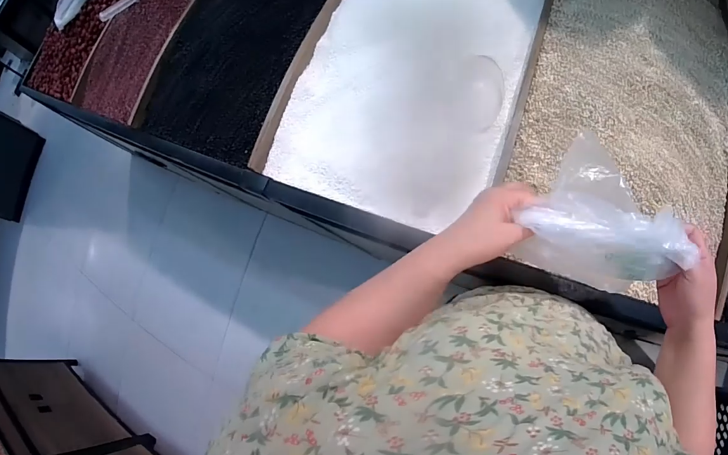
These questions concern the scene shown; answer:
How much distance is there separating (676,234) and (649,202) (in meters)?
0.226

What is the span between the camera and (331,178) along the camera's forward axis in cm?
63.0

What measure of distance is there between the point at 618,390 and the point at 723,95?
0.627m

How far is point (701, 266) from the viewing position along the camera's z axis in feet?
0.949

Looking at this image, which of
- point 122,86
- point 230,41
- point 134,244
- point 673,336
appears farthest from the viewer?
point 134,244

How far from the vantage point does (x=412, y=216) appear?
59.2cm

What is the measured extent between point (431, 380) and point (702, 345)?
1.002ft

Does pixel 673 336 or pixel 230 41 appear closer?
pixel 673 336

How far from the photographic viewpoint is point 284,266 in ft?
5.068

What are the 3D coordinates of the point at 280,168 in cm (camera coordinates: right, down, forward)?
(-14.8, -10.1, 66.9)

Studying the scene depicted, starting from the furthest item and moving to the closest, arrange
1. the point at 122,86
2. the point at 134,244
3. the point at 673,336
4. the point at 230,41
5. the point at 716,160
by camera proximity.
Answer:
the point at 134,244 → the point at 122,86 → the point at 230,41 → the point at 716,160 → the point at 673,336

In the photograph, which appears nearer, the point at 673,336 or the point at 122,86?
the point at 673,336

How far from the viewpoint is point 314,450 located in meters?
0.196

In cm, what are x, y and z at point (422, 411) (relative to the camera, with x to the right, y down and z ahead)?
(3.2, 11.3, 21.9)

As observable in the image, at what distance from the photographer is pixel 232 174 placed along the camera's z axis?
0.697 m

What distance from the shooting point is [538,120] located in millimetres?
549

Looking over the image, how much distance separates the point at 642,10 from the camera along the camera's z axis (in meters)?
0.498

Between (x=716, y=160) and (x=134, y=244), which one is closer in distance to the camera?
(x=716, y=160)

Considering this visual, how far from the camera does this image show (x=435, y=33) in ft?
1.943

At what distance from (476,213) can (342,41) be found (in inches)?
17.96

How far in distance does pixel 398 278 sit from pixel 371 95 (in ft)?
1.128

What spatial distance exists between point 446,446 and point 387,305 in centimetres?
20.9

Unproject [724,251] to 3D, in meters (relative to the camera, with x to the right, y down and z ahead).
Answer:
(0.563, 0.049, 0.421)
